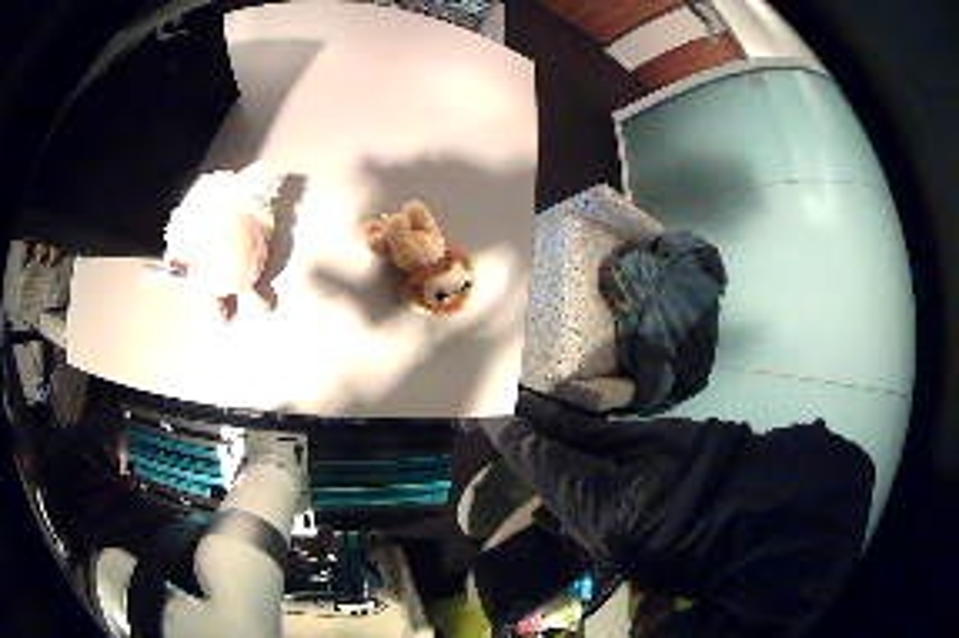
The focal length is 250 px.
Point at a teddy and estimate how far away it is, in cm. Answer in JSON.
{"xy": [409, 238], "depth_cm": 24.9}
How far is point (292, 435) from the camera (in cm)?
30.0
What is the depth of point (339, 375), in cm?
29.2
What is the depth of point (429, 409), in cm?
34.2
